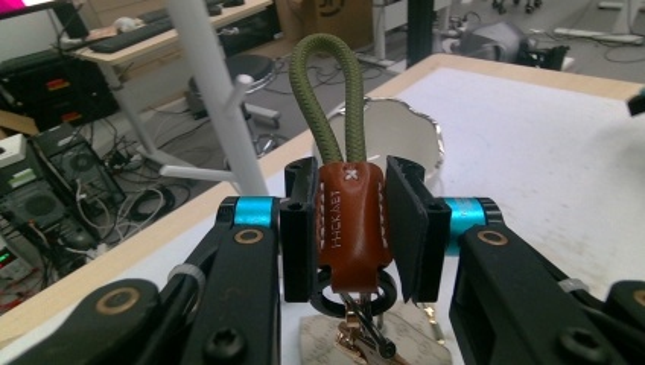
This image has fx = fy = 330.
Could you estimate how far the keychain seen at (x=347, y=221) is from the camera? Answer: About 0.10 meters.
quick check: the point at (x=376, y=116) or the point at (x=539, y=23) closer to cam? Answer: The point at (x=376, y=116).
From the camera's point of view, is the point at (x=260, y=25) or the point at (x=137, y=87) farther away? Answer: The point at (x=260, y=25).
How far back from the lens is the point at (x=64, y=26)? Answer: About 1.31 meters.
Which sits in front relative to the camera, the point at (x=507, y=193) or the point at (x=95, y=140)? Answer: The point at (x=507, y=193).
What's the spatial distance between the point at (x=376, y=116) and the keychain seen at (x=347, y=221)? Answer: About 0.29 meters.
